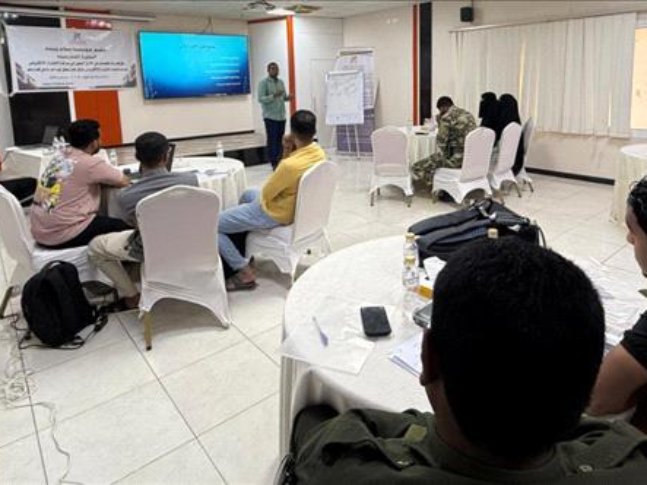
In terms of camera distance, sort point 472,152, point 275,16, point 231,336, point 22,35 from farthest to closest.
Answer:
1. point 275,16
2. point 22,35
3. point 472,152
4. point 231,336

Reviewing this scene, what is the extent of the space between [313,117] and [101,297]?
176 centimetres

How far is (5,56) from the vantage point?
309 inches

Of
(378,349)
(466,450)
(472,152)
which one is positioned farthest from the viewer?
(472,152)

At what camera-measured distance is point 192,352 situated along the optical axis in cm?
298

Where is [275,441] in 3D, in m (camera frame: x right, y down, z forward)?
(-0.18, 0.77, 2.22)

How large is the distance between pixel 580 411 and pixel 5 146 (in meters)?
8.31

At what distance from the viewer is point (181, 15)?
9525 millimetres

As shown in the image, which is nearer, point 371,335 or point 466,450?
point 466,450

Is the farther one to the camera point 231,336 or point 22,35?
point 22,35

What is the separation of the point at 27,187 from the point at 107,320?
127 inches

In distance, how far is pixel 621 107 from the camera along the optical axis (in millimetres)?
6484

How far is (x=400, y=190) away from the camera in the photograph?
6.92m

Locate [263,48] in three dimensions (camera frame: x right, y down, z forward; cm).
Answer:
(-104, -343, 1024)

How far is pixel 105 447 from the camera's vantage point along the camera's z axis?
2235mm

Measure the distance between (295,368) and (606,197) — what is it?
578 centimetres

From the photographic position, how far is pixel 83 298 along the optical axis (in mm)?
3232

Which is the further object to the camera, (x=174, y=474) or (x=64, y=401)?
(x=64, y=401)

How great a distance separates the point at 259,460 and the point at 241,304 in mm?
1535

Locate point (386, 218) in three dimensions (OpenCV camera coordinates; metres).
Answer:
(0.63, -0.24, 5.63)

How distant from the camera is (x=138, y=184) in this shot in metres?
3.22

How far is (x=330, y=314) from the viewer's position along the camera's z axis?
5.39ft

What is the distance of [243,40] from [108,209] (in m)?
7.39
